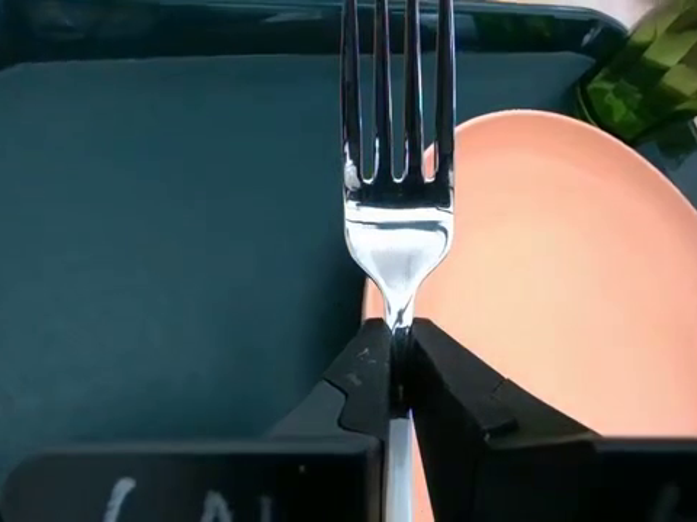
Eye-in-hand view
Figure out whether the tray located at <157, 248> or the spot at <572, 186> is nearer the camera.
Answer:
The tray located at <157, 248>.
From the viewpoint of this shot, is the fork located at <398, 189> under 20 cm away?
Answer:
Yes.
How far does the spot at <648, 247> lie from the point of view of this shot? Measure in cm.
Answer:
Approximately 27.3 cm.
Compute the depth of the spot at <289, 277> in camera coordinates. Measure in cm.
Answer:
Approximately 20.3 cm.
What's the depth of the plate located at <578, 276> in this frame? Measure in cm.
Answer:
Approximately 26.3 cm.
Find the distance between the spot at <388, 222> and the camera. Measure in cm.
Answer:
Approximately 10.8 cm.
